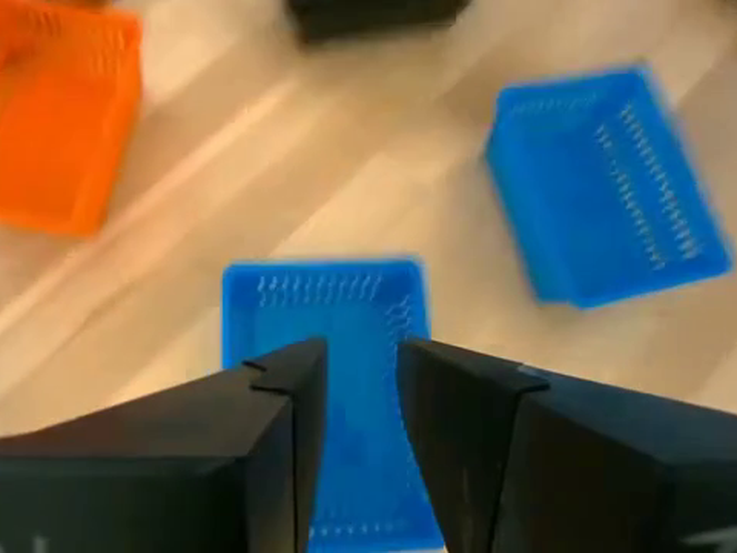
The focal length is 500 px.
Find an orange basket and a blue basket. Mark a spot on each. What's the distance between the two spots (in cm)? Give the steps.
Orange basket: pixel (23, 120), depth ≈ 35.8 cm
Blue basket: pixel (618, 232), depth ≈ 37.8 cm
Gap in the image plane ≈ 45.1 cm
Depth gap = 37.8 - 35.8 = 2.0 cm
Total distance = √(gap in the image plane² + depth gap²) = √(45.1² + 2.0²) = 45.1 cm
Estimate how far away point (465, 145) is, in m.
0.390
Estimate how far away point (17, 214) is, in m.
0.296
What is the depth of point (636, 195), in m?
0.364
